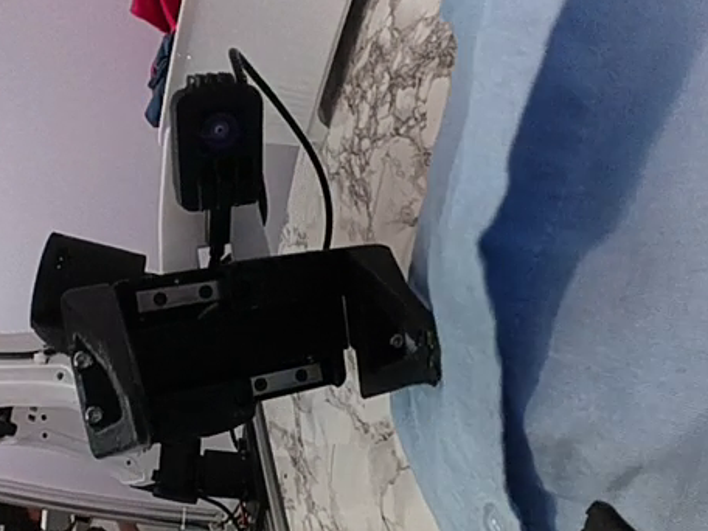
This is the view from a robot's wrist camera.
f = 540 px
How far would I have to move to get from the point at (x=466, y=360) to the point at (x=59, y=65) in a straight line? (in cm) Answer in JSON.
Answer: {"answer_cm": 75}
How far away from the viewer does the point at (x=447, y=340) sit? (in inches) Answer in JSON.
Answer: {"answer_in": 7}
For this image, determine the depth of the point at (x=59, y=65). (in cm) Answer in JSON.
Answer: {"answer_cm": 67}
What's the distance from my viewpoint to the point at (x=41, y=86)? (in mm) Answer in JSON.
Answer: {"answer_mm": 665}
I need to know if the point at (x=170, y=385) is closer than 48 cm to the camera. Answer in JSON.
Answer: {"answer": true}
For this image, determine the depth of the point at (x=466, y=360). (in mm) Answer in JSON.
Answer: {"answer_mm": 178}
